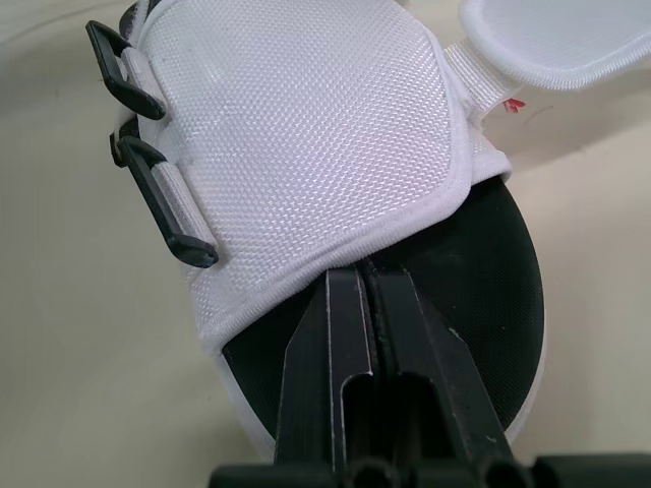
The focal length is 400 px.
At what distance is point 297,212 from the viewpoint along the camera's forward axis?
0.096m

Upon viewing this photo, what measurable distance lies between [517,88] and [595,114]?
0.231 feet

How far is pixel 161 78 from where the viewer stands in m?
0.115

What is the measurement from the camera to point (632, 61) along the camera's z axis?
0.105m

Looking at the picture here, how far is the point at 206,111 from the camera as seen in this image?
0.355 ft

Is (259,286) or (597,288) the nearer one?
(259,286)

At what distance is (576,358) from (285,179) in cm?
8.8

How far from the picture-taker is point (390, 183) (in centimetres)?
9.7

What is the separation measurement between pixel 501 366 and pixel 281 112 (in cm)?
8.4

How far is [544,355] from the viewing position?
0.336 ft

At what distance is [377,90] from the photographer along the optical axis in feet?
0.348

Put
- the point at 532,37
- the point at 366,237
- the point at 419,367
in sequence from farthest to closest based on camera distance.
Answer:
the point at 532,37, the point at 366,237, the point at 419,367

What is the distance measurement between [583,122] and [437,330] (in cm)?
13.6

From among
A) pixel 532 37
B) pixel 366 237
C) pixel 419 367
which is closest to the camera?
pixel 419 367

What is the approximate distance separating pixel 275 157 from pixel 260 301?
1.42 inches

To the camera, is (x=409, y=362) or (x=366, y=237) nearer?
(x=409, y=362)

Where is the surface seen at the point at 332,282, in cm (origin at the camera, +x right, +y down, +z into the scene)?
(0.1, 0.8, 8.5)

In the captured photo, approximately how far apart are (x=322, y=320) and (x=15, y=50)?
27.0cm

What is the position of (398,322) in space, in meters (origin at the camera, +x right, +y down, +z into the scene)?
(0.012, 0.013, 0.068)

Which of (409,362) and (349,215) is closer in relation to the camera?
(409,362)

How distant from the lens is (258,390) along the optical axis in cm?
9.6

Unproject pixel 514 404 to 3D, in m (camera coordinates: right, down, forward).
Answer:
(0.044, 0.038, 0.094)

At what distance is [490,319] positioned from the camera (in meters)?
0.098
